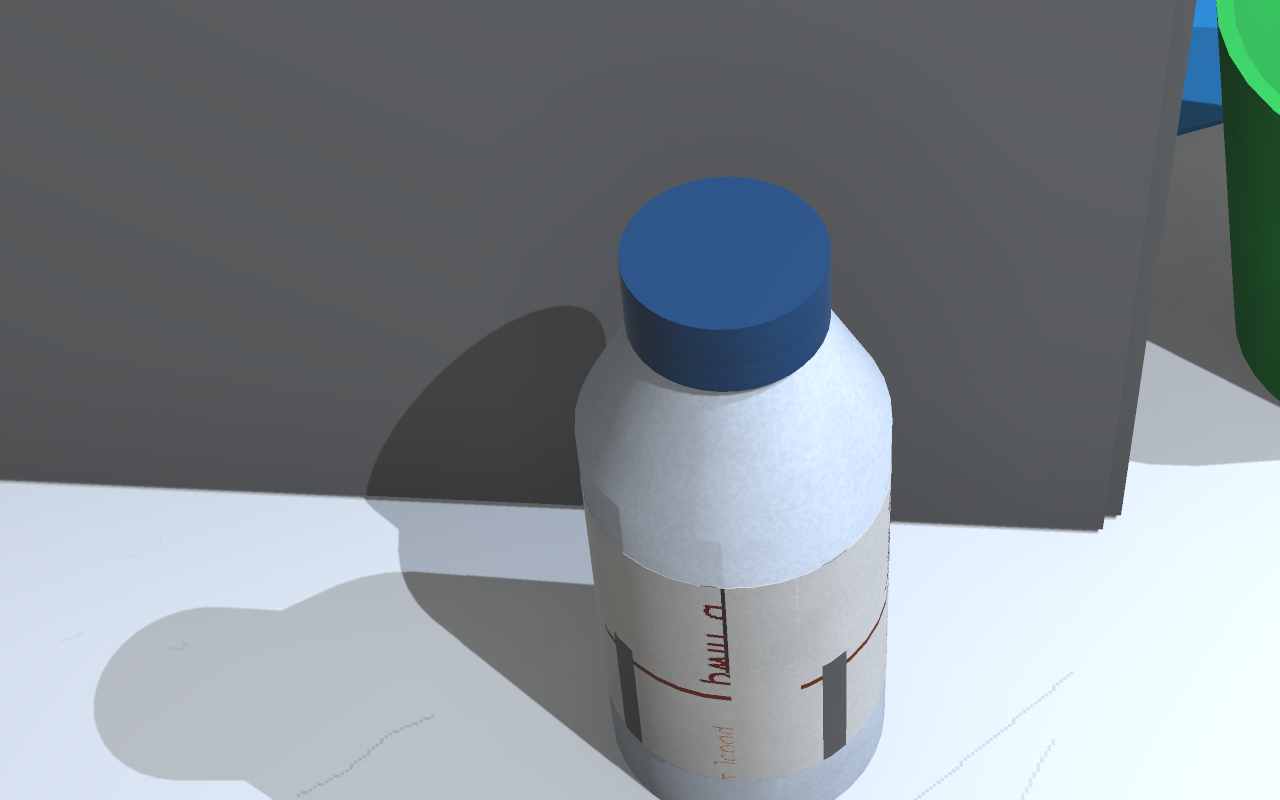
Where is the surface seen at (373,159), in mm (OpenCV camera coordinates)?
(-44, -39, 388)

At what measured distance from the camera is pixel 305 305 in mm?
417

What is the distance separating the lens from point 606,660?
1.308 ft

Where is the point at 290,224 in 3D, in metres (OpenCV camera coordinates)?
(-0.059, -0.030, 0.402)

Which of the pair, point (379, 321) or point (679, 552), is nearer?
point (679, 552)

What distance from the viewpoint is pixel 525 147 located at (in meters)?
0.382

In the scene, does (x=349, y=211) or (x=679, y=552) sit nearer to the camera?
(x=679, y=552)

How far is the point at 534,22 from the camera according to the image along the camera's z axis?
362 mm

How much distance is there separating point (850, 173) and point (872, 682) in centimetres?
8.5

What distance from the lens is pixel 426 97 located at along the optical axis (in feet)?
1.233

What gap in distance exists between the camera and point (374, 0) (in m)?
0.362

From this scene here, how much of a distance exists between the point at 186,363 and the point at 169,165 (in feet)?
0.166

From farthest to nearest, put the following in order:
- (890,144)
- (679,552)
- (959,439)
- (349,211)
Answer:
(959,439) → (349,211) → (890,144) → (679,552)

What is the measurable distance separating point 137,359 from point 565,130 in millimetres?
104

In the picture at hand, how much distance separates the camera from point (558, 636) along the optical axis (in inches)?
17.11

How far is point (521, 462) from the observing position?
0.444 m

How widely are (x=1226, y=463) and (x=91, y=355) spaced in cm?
21.3
